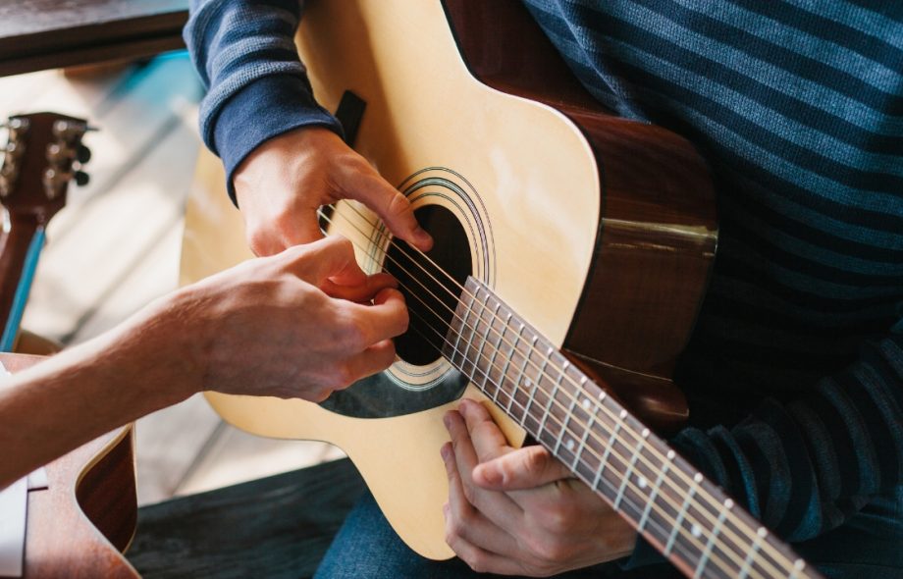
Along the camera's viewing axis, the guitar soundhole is 83.1 centimetres out.
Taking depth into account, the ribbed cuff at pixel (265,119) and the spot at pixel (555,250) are 23.8 centimetres apart.
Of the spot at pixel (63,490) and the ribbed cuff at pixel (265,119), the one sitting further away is the ribbed cuff at pixel (265,119).
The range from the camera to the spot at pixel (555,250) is 74.9 centimetres.
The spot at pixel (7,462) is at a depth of 67.4 centimetres.
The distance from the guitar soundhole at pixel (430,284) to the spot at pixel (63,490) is 24.9 centimetres.
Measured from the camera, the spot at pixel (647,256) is 74.3 centimetres away.
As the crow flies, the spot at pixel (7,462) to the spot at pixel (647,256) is 35.1 centimetres.
